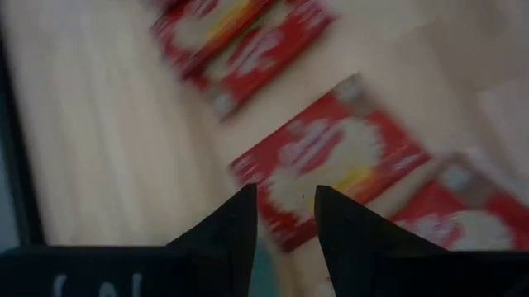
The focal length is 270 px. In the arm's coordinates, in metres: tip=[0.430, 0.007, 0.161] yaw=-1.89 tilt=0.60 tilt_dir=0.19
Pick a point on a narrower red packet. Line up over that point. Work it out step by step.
Narrower red packet: at (342, 148)
Going straight down, the gripper lands at: (329, 195)
Offset right in the image ≈ 0.015 m
Offset up in the image ≈ 0.045 m
Image right, in the arm's axes = (cos(yaw), sin(yaw)) = (cos(-1.89), sin(-1.89)) = (-0.314, -0.949)
Image up, in the arm's axes = (-sin(yaw), cos(yaw)) = (0.949, -0.314)
Move = offset right × image right + offset up × image up = 0.015 × (-0.314, -0.949) + 0.045 × (0.949, -0.314) = (0.038, -0.028) m
Target = tip + move = (0.430, 0.007) + (0.038, -0.028) = (0.468, -0.021) m
Distance to move = √(0.038² + (-0.028)²) = 0.047 m
Lined up to begin with (within 0.02 m)? 0.047 ≥ 0.02, so no
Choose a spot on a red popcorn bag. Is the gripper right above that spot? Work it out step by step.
Red popcorn bag: at (285, 31)
Going straight down, the gripper lands at: (329, 195)
Offset right in the image ≈ -0.035 m
Offset up in the image ≈ 0.165 m
Image right, in the arm's axes = (cos(yaw), sin(yaw)) = (cos(-1.89), sin(-1.89)) = (-0.314, -0.949)
Image up, in the arm's axes = (-sin(yaw), cos(yaw)) = (0.949, -0.314)
Move = offset right × image right + offset up × image up = -0.035 × (-0.314, -0.949) + 0.165 × (0.949, -0.314) = (0.168, -0.019) m
Target = tip + move = (0.430, 0.007) + (0.168, -0.019) = (0.598, -0.012) m
Distance to move = √(0.168² + (-0.019)²) = 0.169 m
Lined up (within 0.02 m)? 0.169 ≥ 0.02, so no
